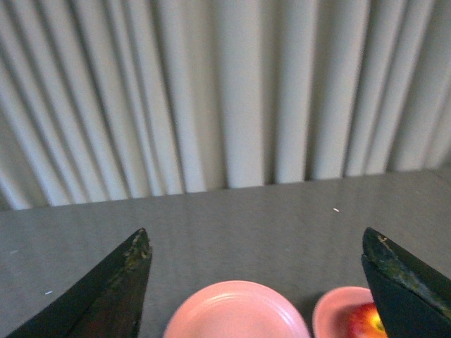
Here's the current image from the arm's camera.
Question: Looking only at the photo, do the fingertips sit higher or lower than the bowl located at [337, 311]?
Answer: higher

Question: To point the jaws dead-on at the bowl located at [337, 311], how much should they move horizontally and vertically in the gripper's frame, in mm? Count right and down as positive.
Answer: (151, 298)

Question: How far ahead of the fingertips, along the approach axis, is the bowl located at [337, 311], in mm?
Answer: 167

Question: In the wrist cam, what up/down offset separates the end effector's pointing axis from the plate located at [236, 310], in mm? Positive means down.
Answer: 330

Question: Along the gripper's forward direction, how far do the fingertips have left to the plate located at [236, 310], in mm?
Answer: 191

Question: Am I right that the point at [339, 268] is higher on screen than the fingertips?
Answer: no

